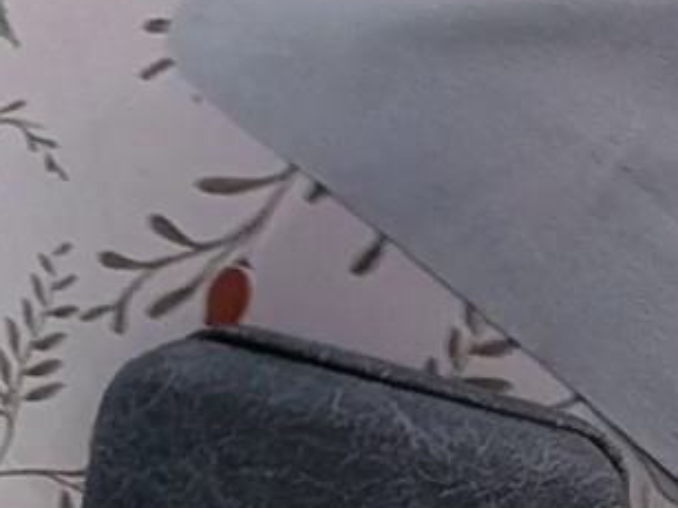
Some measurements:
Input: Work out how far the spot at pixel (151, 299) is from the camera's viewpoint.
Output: ~0.120 m
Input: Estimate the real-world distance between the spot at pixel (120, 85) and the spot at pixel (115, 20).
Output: ~0.012 m
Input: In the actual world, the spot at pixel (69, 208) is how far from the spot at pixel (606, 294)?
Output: ~0.088 m
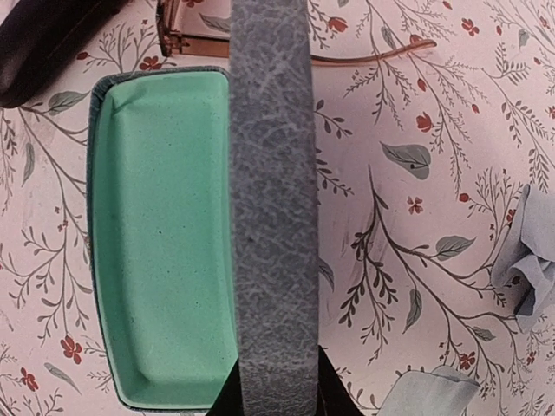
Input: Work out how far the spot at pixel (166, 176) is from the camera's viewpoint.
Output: ~0.129 m
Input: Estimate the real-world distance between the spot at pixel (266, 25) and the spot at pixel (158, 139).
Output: ~0.093 m
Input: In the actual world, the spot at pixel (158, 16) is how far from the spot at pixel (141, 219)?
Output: ~0.117 m
